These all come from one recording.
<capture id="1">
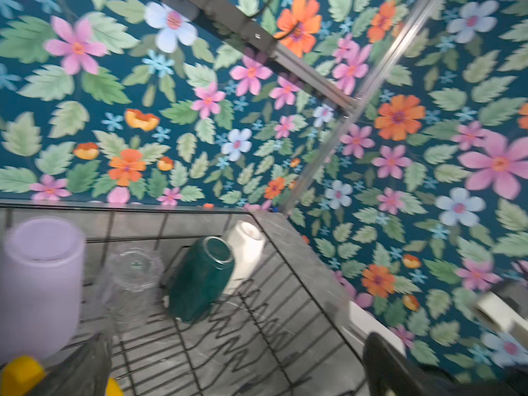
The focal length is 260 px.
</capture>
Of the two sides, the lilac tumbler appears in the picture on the left.
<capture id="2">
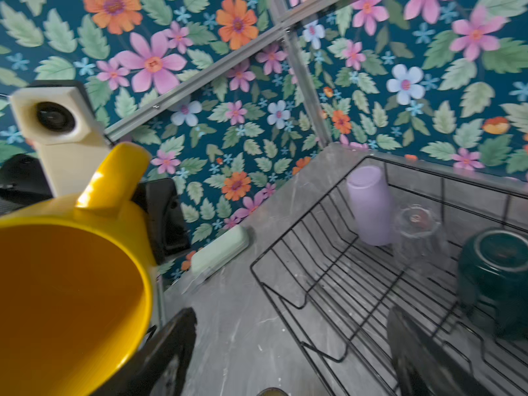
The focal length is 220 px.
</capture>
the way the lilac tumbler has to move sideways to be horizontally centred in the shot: left.
